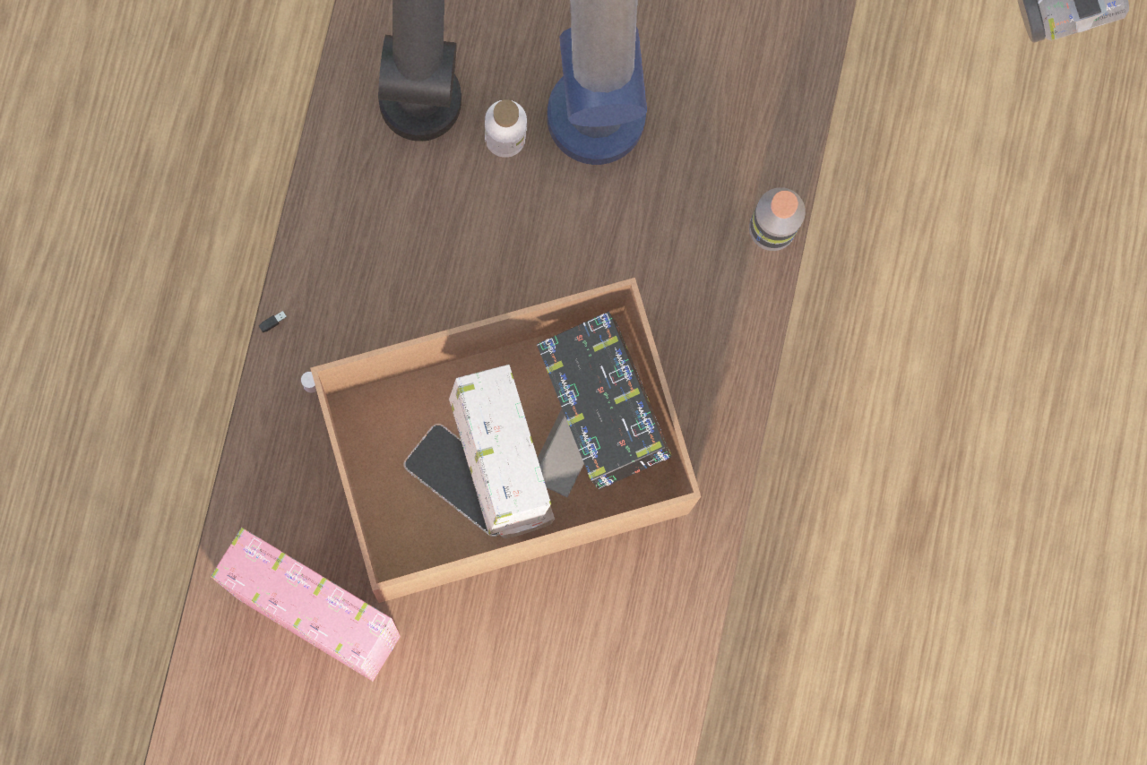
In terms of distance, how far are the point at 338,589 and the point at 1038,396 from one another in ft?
5.153

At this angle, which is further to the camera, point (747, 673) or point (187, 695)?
point (747, 673)

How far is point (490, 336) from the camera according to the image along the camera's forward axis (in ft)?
9.318

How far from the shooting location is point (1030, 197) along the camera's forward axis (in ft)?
12.654

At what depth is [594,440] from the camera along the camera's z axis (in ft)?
8.957

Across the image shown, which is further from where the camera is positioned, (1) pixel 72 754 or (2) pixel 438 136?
(1) pixel 72 754

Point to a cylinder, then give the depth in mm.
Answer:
[308, 382], 2879 mm

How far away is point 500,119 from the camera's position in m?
2.864

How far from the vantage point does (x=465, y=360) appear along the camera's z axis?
2.925 m

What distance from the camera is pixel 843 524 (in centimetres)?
375.9

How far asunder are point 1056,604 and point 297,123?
1389mm

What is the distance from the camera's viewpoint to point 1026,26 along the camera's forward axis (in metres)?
2.710

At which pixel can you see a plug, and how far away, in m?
[271,322], 2.916 m

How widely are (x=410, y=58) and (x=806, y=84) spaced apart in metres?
0.522

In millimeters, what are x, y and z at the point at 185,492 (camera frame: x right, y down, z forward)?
(-591, 167, 3729)

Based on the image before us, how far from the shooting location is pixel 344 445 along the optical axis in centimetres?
290.2

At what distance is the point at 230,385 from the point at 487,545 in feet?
3.236

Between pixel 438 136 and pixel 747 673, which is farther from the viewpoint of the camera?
pixel 747 673

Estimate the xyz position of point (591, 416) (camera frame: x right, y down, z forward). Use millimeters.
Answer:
(21, 39, 2740)
